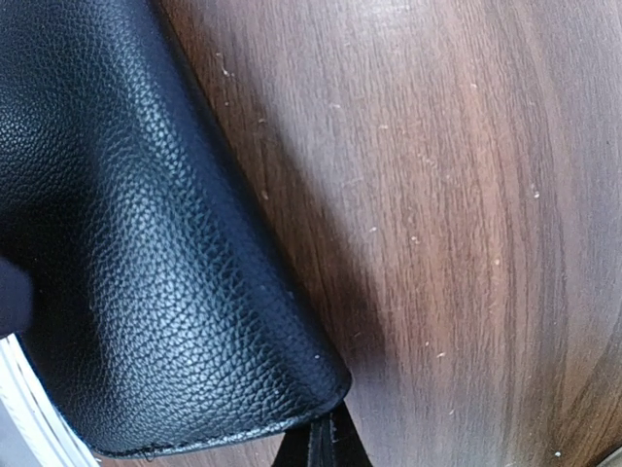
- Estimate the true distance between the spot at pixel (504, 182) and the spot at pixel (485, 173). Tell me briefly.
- 0.6cm or so.
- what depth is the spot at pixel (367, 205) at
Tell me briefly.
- 9.0cm from the camera.
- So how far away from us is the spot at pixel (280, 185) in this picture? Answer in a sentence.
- It's roughly 9.3cm from the lens.
